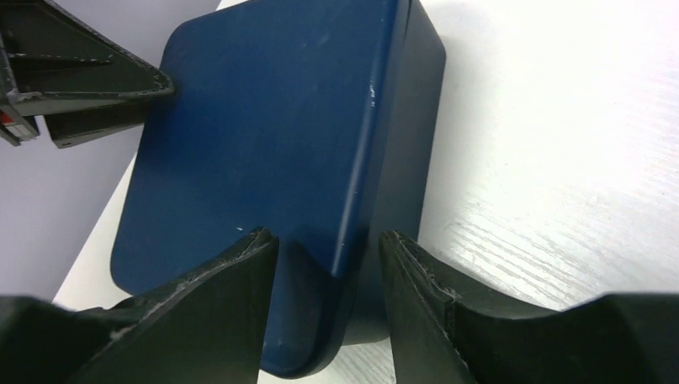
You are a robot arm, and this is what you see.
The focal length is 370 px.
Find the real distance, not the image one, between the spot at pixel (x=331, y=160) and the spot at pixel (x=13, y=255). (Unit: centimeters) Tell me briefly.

Just about 46.0 centimeters.

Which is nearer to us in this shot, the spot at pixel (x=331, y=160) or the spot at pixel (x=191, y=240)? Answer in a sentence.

The spot at pixel (x=331, y=160) is nearer the lens.

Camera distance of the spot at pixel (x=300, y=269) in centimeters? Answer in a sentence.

That's 14.6 centimeters.

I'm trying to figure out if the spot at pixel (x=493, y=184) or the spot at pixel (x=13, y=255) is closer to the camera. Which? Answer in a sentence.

The spot at pixel (x=493, y=184) is in front.

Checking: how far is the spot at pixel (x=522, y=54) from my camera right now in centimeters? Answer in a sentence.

I'd estimate 18.6 centimeters.

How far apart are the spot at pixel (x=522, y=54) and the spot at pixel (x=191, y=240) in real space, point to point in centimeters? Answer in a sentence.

It's about 19.6 centimeters.

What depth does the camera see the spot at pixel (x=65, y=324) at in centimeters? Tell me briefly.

Maybe 3.8 centimeters.

